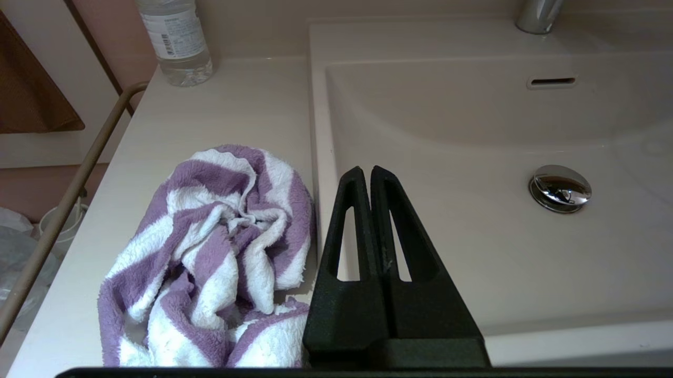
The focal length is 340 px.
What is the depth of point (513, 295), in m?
0.329
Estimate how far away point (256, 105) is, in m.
0.467
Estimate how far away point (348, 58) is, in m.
0.430
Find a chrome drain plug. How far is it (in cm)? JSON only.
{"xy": [559, 188], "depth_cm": 41.4}
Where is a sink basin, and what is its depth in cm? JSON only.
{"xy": [461, 101], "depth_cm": 45.5}
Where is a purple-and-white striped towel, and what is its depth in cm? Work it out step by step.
Location: (216, 250)
Edges: (120, 254), (306, 256)
Apparent size = √((306 - 120)² + (256 - 254)²) = 186 px
Physical size ≈ 12.7 cm
Distance = focal length · physical size / apparent size = 340 · 12.7 / 186 = 23.2 cm
